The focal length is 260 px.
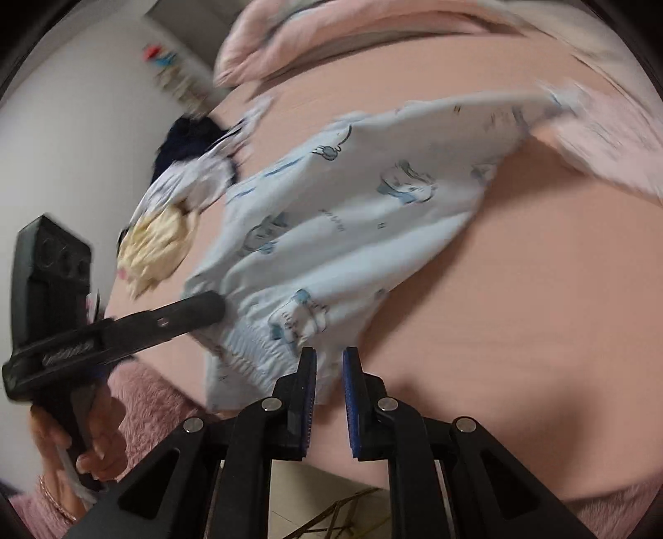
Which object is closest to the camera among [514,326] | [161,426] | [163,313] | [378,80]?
[163,313]

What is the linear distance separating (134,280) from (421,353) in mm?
573

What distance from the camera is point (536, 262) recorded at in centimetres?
14.4

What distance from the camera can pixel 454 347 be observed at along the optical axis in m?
0.157

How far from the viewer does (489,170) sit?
167 mm

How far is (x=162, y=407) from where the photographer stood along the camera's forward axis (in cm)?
27.6

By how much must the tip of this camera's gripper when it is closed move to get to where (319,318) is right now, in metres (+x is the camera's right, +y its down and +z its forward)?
(-0.008, -0.019, 0.027)

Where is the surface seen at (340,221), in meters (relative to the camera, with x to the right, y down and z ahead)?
(0.006, -0.044, 0.164)

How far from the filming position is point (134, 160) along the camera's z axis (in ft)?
4.446

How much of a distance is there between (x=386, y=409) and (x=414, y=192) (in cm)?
14.7

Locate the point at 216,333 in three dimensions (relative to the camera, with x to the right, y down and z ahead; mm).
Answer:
(-73, 28, 151)

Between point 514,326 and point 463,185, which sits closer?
point 514,326

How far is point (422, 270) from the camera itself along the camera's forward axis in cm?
19.0

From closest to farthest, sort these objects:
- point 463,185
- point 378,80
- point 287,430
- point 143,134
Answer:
1. point 287,430
2. point 463,185
3. point 378,80
4. point 143,134

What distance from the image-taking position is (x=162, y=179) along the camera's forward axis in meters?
0.448

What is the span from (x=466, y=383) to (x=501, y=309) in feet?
0.183

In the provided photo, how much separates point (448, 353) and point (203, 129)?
62.4 cm

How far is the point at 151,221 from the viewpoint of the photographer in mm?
418

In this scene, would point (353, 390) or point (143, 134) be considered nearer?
point (353, 390)

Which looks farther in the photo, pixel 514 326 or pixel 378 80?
pixel 378 80

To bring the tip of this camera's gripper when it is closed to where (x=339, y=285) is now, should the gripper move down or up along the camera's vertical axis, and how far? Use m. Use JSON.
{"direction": "up", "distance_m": 0.039}

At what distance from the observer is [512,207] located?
0.167 metres

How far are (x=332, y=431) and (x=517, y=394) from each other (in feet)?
0.446

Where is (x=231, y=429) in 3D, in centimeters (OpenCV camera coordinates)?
(-3.3, 4.6, 7.1)

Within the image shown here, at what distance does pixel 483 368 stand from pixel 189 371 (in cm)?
32.2

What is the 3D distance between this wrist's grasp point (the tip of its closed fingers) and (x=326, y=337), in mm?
32

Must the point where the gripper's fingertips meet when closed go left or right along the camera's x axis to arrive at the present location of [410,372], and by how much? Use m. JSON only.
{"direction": "right", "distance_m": 0.054}
